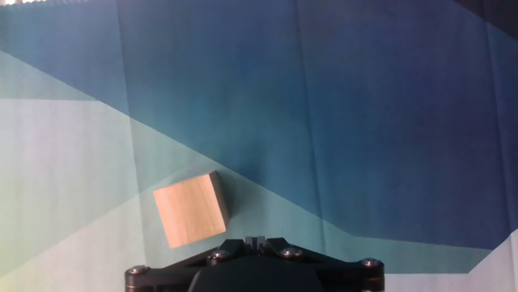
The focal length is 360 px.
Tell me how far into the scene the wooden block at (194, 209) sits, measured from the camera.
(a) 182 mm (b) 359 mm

(b) 359 mm

